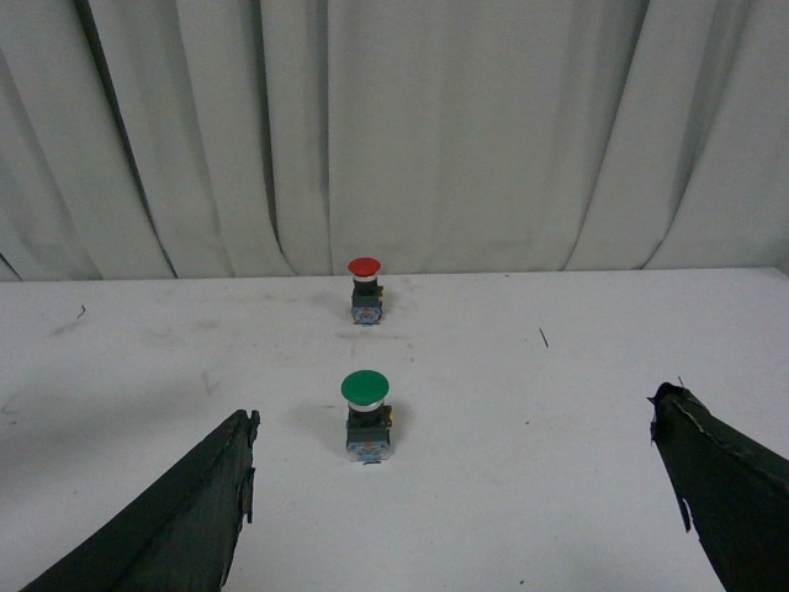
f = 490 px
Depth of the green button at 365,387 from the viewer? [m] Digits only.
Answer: 0.393
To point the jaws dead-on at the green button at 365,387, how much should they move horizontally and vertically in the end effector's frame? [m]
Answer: 0.033 to the left, 0.187 down
